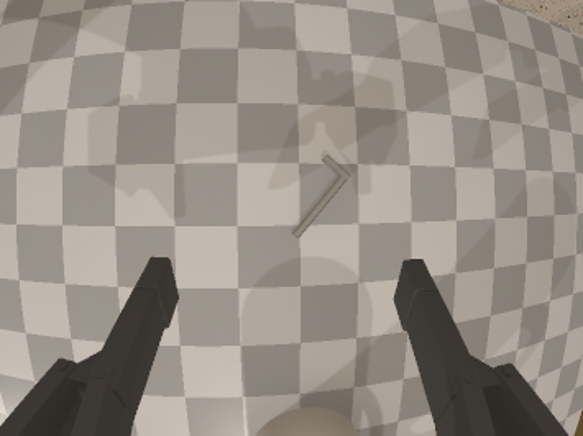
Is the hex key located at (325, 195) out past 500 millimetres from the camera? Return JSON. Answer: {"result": false}
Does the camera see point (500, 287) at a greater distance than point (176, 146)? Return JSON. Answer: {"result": true}
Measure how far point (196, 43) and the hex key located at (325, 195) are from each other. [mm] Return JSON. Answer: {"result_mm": 123}
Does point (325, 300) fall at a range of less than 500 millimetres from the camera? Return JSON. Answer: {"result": true}
